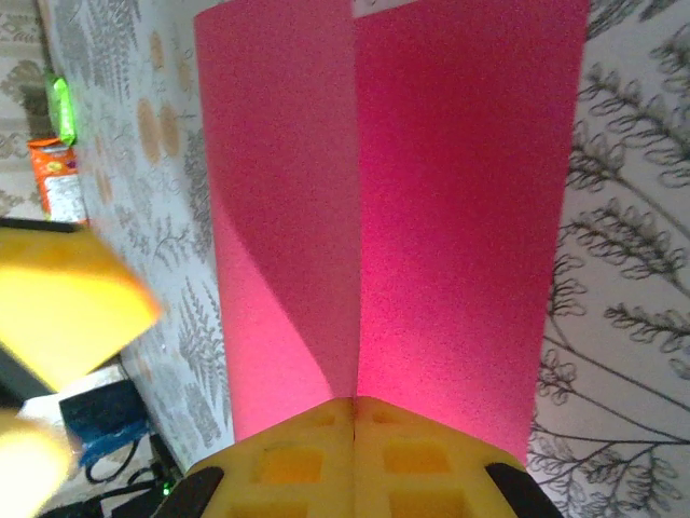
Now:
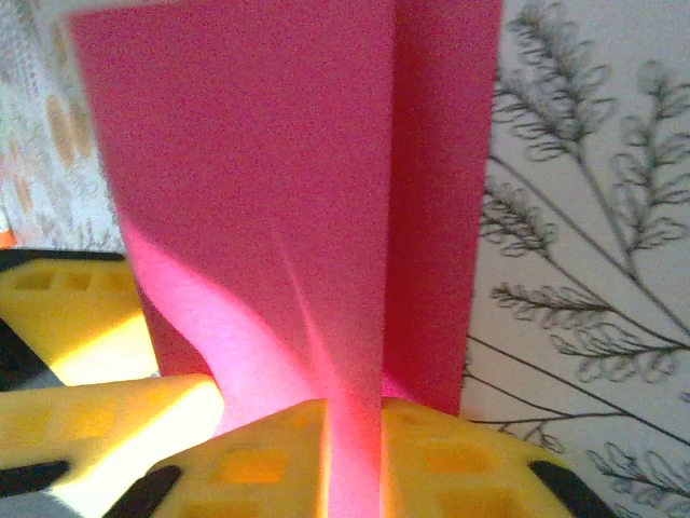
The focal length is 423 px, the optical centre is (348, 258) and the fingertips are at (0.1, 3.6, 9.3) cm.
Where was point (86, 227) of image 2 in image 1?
[165, 221]
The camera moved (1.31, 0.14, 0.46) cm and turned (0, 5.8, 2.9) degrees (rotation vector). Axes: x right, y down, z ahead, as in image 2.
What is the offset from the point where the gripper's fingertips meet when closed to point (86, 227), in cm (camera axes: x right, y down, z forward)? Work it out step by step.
In image 1: (165, 221)
Lens distortion: small, but the point shifts too little to triangulate reliably
Depth by eye ≈ 25.2 cm
Right of the camera ≈ -15.8 cm
Down from the camera ≈ -1.9 cm
From the fingertips = (right, down, depth) - fingertips = (-15.8, -1.9, 25.2) - (0.1, 3.6, 9.3) = (-15.9, -5.5, 15.9) cm
Would the fingertips close on that exact spot? no
